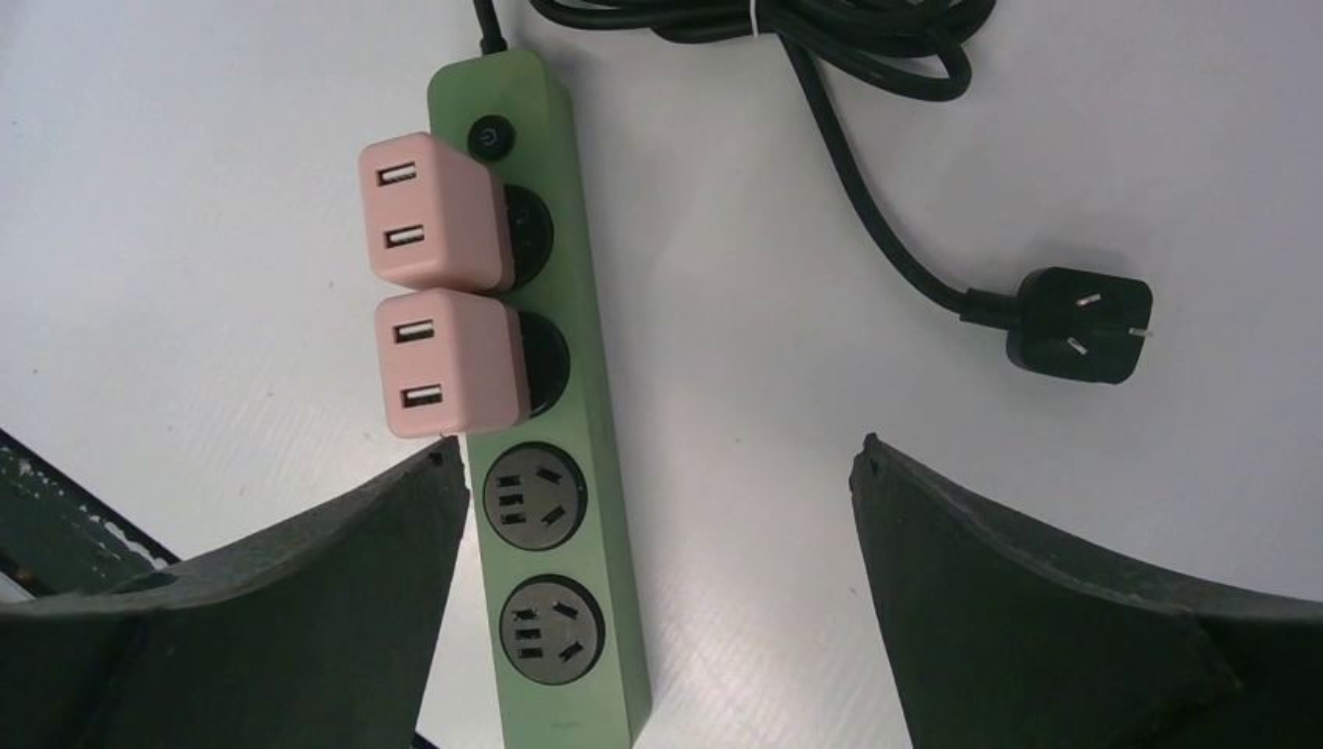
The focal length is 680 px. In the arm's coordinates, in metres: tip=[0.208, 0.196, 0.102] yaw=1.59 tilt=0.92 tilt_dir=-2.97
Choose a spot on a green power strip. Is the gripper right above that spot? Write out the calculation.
Green power strip: at (562, 596)
Spot straight below the gripper: (713, 425)
Gap right in the image: about -0.046 m
Gap up in the image: about -0.056 m
Image right, in the arm's axes = (cos(yaw), sin(yaw)) = (cos(1.59), sin(1.59)) = (-0.019, 1.000)
Image up, in the arm's axes = (-sin(yaw), cos(yaw)) = (-1.000, -0.019)
Move = gap right * image right + gap up * image up = -0.046 * (-0.019, 1.000) + (-0.056) * (-1.000, -0.019) = (0.057, -0.045) m
Goal = tip + move = (0.208, 0.196) + (0.057, -0.045) = (0.265, 0.151) m
Length of the move = sqrt(0.057^2 + (-0.045)^2) = 0.073 m
Lined up (within 0.02 m)? 0.073 >= 0.02, so no
